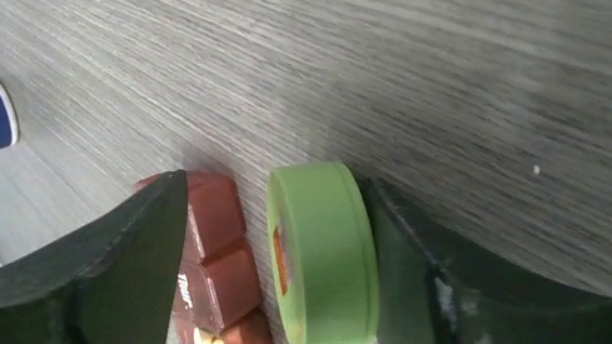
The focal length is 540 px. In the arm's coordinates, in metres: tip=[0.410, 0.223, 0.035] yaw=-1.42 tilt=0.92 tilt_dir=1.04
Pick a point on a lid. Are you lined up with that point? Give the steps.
Lid: at (324, 254)
Spot straight below the gripper: (270, 186)
Offset right in the image ~ 0.029 m
Offset up in the image ~ -0.003 m
Image right, in the arm's axes = (cos(yaw), sin(yaw)) = (cos(-1.42), sin(-1.42)) = (0.150, -0.989)
Image up, in the arm's axes = (-sin(yaw), cos(yaw)) = (0.989, 0.150)
Move = offset right * image right + offset up * image up = 0.029 * (0.150, -0.989) + (-0.003) * (0.989, 0.150) = (0.001, -0.029) m
Goal = tip + move = (0.410, 0.223) + (0.001, -0.029) = (0.411, 0.194) m
Length of the move = sqrt(0.001**2 + (-0.029)**2) = 0.029 m
Lined up (within 0.02 m)? 0.029 >= 0.02, so no
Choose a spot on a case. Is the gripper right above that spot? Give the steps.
Case: at (218, 254)
Spot straight below the gripper: (270, 186)
Offset right in the image ~ -0.038 m
Offset up in the image ~ -0.045 m
Image right, in the arm's axes = (cos(yaw), sin(yaw)) = (cos(-1.42), sin(-1.42)) = (0.150, -0.989)
Image up, in the arm's axes = (-sin(yaw), cos(yaw)) = (0.989, 0.150)
Move = offset right * image right + offset up * image up = -0.038 * (0.150, -0.989) + (-0.045) * (0.989, 0.150) = (-0.050, 0.031) m
Goal = tip + move = (0.410, 0.223) + (-0.050, 0.031) = (0.360, 0.254) m
Length of the move = sqrt((-0.050)**2 + 0.031**2) = 0.059 m
Lined up (within 0.02 m)? 0.059 >= 0.02, so no
